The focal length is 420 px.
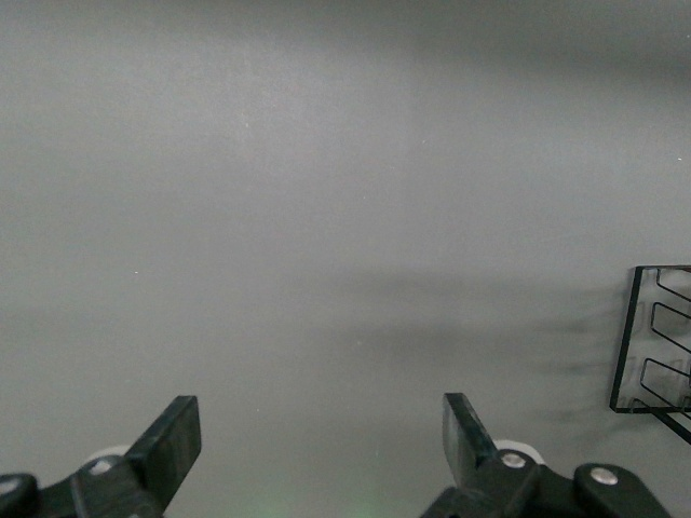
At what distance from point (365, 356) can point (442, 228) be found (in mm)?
213

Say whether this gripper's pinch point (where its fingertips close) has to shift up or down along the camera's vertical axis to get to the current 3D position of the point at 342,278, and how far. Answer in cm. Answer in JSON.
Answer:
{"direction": "up", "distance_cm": 4.1}

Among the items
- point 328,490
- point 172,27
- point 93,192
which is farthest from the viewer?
point 328,490

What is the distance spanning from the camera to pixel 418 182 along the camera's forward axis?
0.558m

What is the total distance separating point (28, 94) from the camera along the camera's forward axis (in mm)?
523

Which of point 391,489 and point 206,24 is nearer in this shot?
point 206,24

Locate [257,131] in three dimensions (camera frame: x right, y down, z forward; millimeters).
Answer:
(-118, -171, 539)

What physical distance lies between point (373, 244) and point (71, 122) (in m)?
0.420

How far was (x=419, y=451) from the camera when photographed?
0.642 meters

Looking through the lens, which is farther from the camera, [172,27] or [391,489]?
[391,489]

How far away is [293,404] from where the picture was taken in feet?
2.033

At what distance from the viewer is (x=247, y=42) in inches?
20.34

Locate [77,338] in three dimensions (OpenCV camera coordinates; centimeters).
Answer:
(-38.7, 10.6, 59.1)

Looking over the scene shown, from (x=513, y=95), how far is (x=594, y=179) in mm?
161

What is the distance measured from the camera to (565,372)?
0.622 m

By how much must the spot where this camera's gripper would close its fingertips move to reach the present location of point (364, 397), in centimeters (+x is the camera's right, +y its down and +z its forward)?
(3.3, 13.7, 45.6)

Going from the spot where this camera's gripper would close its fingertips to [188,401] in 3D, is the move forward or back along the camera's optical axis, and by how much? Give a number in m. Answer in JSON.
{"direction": "back", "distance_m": 0.020}

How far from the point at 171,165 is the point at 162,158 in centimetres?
1.4

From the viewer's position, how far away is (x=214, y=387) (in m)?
0.611

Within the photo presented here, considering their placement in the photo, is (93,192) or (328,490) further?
(328,490)

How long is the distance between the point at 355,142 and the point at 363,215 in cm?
9.5

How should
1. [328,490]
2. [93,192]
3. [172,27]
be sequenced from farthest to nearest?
[328,490], [93,192], [172,27]

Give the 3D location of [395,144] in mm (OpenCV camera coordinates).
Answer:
(61, -156, 547)

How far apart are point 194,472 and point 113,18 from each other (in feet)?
2.090

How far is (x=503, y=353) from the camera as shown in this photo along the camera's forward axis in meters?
0.612

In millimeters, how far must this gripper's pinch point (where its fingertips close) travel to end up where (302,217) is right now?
422

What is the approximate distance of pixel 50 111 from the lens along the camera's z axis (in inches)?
20.77
